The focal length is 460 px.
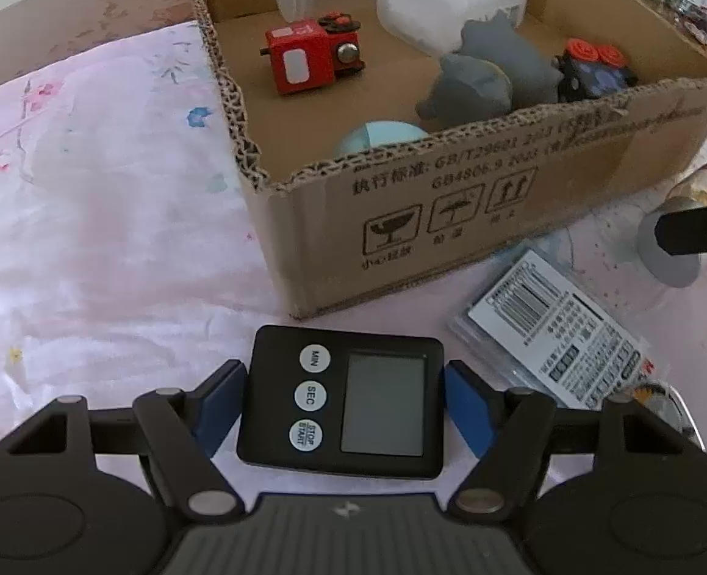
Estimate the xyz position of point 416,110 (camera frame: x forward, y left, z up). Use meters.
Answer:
(0.207, -0.031, 0.085)

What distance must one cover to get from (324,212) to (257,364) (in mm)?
59

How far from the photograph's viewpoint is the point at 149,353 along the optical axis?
0.164 metres

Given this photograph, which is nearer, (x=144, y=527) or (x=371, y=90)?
(x=144, y=527)

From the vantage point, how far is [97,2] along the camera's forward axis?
0.350 meters

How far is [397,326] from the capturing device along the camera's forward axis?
0.174 meters

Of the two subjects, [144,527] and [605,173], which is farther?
[605,173]

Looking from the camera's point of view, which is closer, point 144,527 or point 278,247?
point 144,527

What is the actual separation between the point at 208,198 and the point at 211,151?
33mm

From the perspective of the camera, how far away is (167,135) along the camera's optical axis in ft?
0.748

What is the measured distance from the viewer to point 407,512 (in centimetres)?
5.9

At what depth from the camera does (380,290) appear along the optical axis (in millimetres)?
174

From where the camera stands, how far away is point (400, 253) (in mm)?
157

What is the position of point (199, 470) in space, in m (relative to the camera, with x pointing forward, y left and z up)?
(0.069, 0.026, -0.031)

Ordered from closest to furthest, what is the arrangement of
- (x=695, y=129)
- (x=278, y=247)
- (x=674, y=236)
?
(x=278, y=247)
(x=674, y=236)
(x=695, y=129)

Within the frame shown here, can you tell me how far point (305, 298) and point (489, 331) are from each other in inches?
2.70

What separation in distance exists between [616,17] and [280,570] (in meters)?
0.321

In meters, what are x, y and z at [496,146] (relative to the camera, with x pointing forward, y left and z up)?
(0.128, -0.043, 0.042)

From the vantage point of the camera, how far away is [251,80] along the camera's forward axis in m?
0.231

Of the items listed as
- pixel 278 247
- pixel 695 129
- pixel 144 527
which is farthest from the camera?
pixel 695 129

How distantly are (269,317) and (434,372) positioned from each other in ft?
0.222

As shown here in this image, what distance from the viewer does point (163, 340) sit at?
16.7 centimetres

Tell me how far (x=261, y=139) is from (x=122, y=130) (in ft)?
0.324
